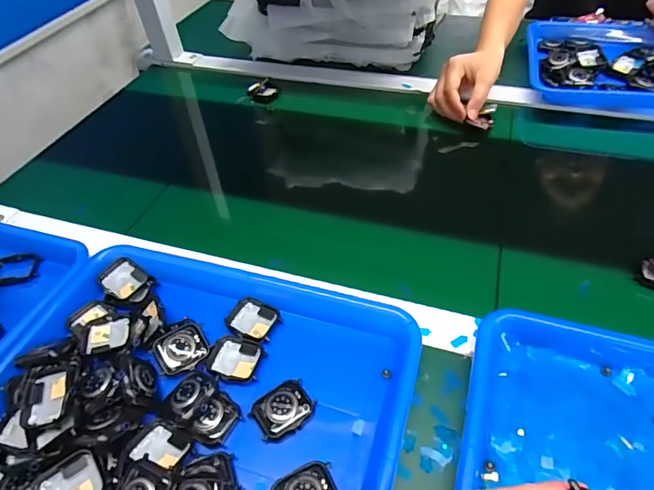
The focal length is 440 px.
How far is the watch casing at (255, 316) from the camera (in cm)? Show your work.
Edge pixels: (234, 307), (270, 330)
True span ≈ 4.0 cm
Apparent span = √((270 − 234)² + (330 − 307)²) = 43 px
Depth = focal length × true span ÷ apparent span = 440 × 4.0 ÷ 43 = 40.9 cm
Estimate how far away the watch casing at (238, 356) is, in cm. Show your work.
Edge pixels: (212, 348), (256, 368)
True span ≈ 4.2 cm
Apparent span = √((256 − 212)² + (368 − 348)²) = 48 px
Depth = focal length × true span ÷ apparent span = 440 × 4.2 ÷ 48 = 38.5 cm
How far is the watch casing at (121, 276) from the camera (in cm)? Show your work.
Edge pixels: (106, 294), (139, 266)
True span ≈ 4.3 cm
Apparent span = √((139 − 106)² + (294 − 266)²) = 43 px
Depth = focal length × true span ÷ apparent span = 440 × 4.3 ÷ 43 = 44.0 cm
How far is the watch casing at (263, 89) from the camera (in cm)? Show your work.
Edge pixels: (253, 83), (272, 101)
True span ≈ 4.2 cm
Apparent span = √((272 − 253)² + (101 − 83)²) = 26 px
Depth = focal length × true span ÷ apparent span = 440 × 4.2 ÷ 26 = 71.1 cm
